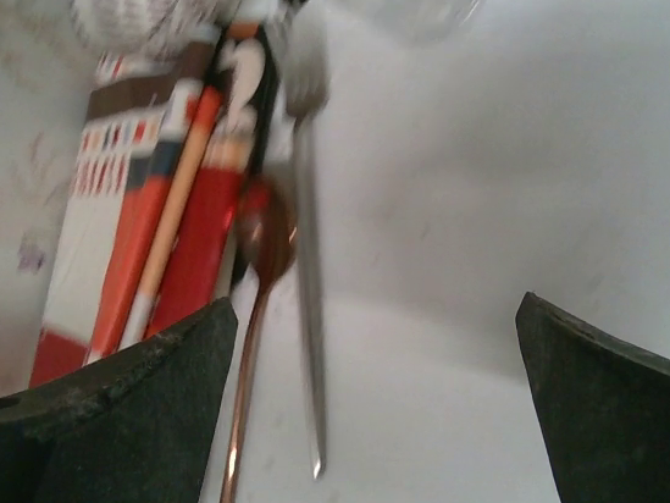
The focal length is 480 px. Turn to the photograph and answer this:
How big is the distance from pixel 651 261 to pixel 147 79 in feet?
0.922

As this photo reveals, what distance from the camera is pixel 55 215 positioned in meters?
0.348

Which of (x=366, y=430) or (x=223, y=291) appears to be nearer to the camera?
(x=366, y=430)

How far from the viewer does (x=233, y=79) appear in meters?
0.253

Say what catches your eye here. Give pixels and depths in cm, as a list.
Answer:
- copper spoon [262, 250]: 23.1 cm
- fork [304, 250]: 23.2 cm

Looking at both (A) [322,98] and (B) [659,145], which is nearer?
(B) [659,145]

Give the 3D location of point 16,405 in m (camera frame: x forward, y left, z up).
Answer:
(0.066, 0.043, -0.021)

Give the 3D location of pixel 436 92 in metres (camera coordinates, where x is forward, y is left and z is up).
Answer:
(0.205, -0.044, 0.070)

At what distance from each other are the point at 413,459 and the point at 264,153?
0.164 meters

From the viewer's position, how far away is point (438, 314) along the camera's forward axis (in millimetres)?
195

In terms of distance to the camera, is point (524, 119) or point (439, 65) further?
point (439, 65)

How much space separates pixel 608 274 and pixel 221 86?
20.6 cm

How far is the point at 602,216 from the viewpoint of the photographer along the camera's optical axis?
0.544ft

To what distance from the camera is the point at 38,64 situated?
326 millimetres

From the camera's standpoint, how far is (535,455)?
0.558 feet

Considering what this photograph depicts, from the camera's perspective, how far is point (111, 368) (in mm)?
87

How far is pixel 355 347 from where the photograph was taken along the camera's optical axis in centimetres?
21.5

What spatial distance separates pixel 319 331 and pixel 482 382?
7.8cm
